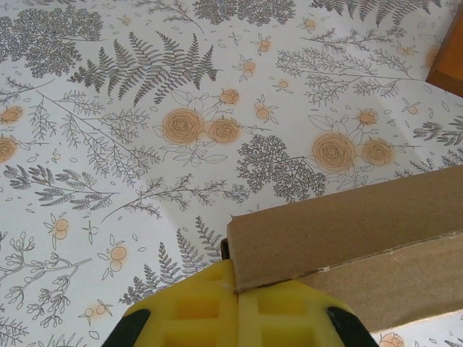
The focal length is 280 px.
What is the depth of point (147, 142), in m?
0.270
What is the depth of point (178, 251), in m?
0.234
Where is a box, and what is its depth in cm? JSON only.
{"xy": [378, 246], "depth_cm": 9.5}
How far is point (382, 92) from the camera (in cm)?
28.9
